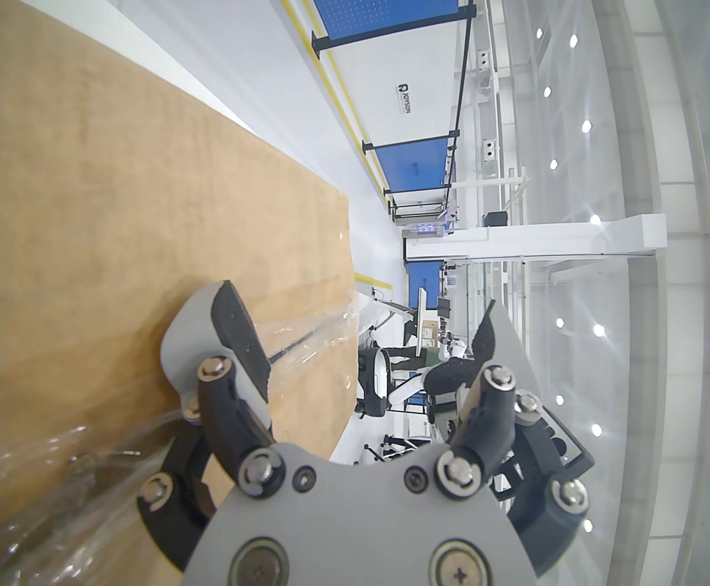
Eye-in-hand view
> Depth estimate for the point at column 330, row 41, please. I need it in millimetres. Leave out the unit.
1870
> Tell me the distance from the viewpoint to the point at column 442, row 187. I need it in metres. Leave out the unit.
4.135
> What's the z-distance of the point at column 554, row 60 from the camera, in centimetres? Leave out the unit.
504.3
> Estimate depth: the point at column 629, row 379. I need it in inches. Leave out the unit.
155.1
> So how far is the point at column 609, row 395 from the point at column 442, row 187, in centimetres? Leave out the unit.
445.8
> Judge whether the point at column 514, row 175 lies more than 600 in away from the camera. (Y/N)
N.
